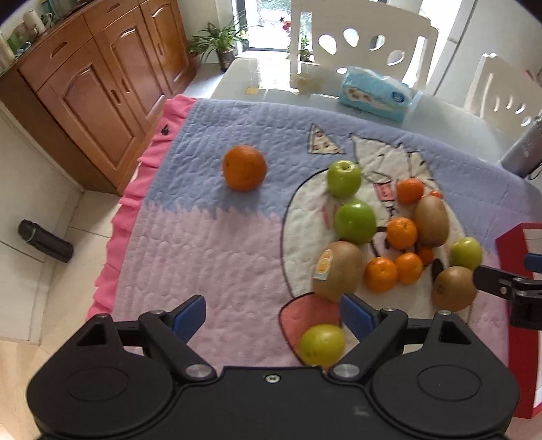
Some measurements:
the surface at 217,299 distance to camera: 11 inches
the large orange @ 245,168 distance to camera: 11 inches
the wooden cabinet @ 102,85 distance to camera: 31 inches
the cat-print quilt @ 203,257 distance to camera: 11 inches
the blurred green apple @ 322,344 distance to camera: 9 inches
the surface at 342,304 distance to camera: 5 inches
